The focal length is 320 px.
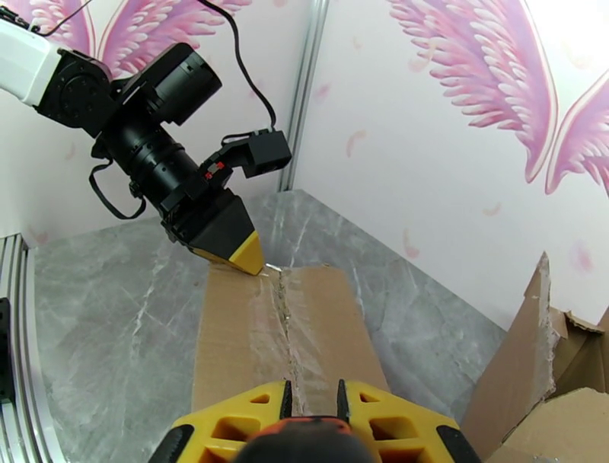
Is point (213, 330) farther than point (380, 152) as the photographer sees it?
No

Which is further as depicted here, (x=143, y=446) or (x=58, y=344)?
(x=58, y=344)

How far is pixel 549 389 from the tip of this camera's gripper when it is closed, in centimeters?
15.7

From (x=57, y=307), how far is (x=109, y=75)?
0.350m

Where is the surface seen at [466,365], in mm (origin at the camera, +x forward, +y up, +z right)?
(429, -210, 241)

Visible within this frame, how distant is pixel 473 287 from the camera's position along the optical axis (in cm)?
55.9

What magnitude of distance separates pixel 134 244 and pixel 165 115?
0.365m

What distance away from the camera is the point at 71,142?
46.2 centimetres

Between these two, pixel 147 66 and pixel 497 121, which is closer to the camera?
pixel 147 66

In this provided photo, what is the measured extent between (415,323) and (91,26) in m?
0.805

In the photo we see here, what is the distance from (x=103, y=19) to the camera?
38.9cm

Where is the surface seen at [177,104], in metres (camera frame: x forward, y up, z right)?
(0.247, 0.111, -0.119)

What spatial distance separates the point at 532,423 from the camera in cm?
14.6

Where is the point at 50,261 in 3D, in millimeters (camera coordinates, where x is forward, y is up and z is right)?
(419, -54, -473)

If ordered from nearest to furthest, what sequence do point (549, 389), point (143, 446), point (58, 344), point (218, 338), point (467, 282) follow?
point (549, 389) → point (218, 338) → point (143, 446) → point (58, 344) → point (467, 282)

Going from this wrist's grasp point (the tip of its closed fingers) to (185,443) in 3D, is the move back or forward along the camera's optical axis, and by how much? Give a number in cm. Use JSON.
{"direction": "back", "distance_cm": 3.7}

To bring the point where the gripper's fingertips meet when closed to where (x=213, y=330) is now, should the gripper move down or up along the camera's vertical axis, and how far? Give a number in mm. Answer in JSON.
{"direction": "down", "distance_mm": 23}

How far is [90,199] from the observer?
54.3 cm

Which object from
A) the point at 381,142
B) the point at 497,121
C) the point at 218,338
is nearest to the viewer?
the point at 218,338

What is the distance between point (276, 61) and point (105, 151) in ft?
1.896

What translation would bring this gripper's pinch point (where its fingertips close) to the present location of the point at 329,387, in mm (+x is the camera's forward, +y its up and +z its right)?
(100, -51, 8)

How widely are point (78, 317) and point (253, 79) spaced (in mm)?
625

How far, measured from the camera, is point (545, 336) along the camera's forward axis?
183 mm

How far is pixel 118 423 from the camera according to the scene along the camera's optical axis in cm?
24.9

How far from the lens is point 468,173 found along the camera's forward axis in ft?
1.749

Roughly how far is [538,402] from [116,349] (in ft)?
1.463

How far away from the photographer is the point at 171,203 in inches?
8.97
